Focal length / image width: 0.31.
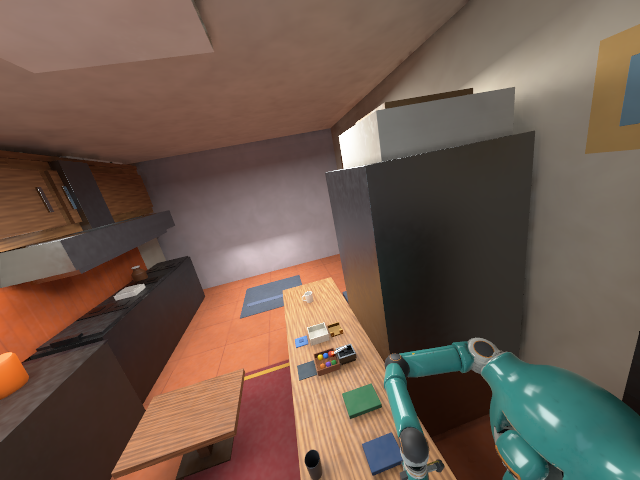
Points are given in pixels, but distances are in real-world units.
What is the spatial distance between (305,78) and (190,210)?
12.049 ft

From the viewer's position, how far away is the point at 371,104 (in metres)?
2.85

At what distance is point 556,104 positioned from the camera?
1.11 m

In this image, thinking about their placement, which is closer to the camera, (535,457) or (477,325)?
(535,457)

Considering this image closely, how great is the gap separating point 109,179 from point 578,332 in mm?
5011

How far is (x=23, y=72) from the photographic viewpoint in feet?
4.02

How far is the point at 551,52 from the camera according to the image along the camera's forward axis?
42.73 inches

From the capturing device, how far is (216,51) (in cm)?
138.5

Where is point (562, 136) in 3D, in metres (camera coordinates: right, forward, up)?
(1.206, 1.121, 0.515)

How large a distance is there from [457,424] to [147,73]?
324.4 cm

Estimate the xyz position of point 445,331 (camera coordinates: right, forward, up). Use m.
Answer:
(0.782, 1.404, -0.570)

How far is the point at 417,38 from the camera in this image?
1730 millimetres

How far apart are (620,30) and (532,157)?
50.3cm

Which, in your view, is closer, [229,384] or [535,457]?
[535,457]

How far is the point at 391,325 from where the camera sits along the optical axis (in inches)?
51.44

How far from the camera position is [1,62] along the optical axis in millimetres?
1122

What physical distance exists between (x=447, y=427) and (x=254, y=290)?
3591 millimetres

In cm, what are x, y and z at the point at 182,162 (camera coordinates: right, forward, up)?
(-265.2, 434.7, 149.5)

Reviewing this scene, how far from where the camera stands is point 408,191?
1.12 meters

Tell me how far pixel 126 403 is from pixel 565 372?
3.11 meters

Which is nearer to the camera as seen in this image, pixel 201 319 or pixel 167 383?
pixel 167 383

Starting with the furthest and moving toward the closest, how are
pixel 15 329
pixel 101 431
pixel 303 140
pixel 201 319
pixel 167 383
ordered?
pixel 303 140, pixel 201 319, pixel 167 383, pixel 15 329, pixel 101 431

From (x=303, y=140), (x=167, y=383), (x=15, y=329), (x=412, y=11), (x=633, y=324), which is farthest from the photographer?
(x=303, y=140)
